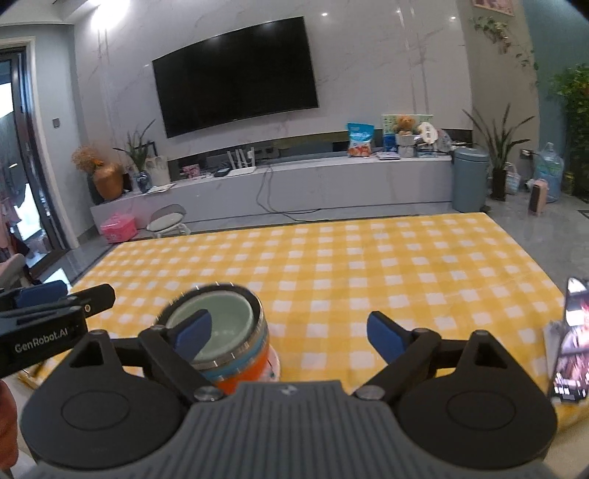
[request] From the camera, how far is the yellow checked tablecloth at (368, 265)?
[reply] I'd estimate 1.7 feet.
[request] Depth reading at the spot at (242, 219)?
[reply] Depth: 6.5 feet.
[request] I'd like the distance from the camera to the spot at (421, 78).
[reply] I'd estimate 5.1 feet.
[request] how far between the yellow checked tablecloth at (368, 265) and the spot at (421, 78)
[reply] Roughly 5.9 feet.
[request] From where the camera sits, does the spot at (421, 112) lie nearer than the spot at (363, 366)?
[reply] nope
